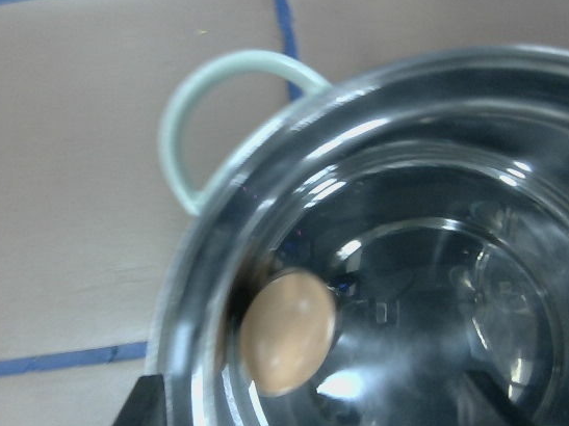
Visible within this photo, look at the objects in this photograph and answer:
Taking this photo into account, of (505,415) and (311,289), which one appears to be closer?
(505,415)

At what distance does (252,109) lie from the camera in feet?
1.106

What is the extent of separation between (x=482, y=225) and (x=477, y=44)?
0.139 metres

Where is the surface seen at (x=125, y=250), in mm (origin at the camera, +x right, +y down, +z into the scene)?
(-111, 26, 332)

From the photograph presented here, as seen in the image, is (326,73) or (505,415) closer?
(505,415)

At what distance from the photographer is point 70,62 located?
0.338 m

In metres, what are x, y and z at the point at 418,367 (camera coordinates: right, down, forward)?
(0.079, 0.091, 0.286)

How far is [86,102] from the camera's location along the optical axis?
13.25 inches

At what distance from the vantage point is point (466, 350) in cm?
28.6

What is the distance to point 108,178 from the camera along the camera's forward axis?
0.334 m

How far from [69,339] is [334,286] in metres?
0.189

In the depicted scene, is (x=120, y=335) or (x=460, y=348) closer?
(x=460, y=348)

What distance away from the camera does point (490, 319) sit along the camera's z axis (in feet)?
0.940

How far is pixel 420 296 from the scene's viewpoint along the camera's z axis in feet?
0.946

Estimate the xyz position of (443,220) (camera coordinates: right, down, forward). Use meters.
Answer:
(0.093, 0.005, 0.284)

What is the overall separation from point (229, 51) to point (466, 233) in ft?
0.654

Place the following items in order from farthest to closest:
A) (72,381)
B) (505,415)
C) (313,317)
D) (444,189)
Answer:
(72,381) > (444,189) > (313,317) > (505,415)

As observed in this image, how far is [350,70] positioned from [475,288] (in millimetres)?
167

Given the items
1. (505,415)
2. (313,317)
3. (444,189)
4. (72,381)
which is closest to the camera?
(505,415)

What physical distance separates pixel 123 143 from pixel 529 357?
29.3cm

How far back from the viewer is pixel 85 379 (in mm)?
328

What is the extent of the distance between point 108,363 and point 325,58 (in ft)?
0.851

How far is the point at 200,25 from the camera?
1.114 ft
